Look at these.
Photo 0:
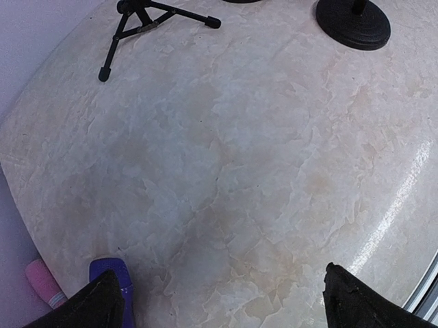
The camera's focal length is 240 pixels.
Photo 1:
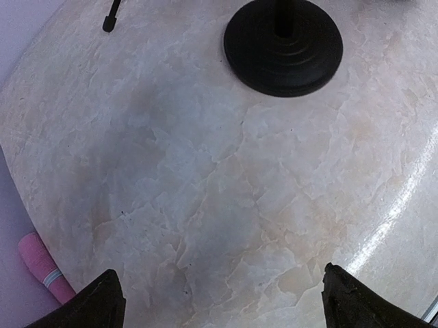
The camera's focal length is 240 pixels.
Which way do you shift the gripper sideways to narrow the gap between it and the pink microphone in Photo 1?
left

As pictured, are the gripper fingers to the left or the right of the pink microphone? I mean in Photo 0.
right

